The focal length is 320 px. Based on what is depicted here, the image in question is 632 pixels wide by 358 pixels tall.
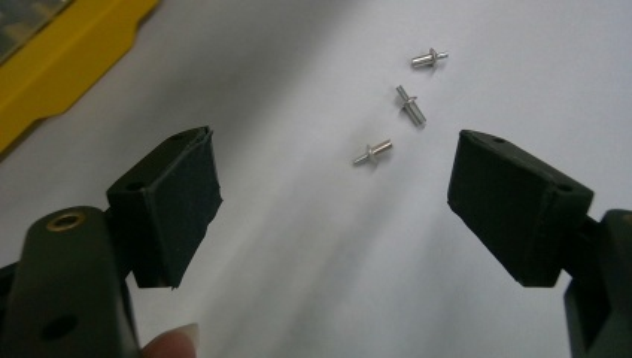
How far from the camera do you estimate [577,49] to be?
0.535 feet

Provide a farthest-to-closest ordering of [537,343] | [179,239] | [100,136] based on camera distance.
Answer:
[100,136] > [537,343] > [179,239]

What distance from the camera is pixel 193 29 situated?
0.560 ft

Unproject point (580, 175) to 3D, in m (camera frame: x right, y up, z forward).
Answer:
(0.120, 0.002, 0.145)

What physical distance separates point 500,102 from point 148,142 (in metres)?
0.170

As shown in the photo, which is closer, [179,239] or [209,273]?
[179,239]

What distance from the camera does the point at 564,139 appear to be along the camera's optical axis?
15.0 cm

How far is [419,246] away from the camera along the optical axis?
13.8 centimetres

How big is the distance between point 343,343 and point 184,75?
0.146m

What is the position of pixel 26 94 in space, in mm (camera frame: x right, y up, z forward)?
(-124, 36, 137)

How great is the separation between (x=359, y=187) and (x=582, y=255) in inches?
3.36

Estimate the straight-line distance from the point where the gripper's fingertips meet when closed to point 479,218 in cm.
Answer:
4.8

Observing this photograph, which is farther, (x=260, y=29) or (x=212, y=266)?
(x=260, y=29)

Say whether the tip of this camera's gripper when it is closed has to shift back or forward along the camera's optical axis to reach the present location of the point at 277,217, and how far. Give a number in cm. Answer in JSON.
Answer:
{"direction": "forward", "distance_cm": 3.5}

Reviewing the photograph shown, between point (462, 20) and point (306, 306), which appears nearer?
point (306, 306)

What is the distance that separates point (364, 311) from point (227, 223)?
69 mm

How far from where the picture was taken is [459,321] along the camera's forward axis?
13.0 centimetres

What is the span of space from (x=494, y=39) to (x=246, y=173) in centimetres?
14.3

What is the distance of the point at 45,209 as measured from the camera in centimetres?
14.6

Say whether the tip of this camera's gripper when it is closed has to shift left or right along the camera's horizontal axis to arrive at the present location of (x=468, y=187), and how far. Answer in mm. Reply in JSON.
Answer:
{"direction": "right", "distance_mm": 42}

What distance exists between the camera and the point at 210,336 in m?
0.130

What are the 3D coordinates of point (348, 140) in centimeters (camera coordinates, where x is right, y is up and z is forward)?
(1.5, 1.8, 15.2)

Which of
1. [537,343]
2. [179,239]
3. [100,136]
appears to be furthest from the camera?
[100,136]

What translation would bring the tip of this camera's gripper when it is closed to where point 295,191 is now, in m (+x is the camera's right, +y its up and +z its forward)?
(-0.014, -0.010, 0.038)

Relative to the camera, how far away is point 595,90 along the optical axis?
157mm

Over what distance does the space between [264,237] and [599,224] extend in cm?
11.1

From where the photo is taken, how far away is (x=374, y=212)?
5.61 inches
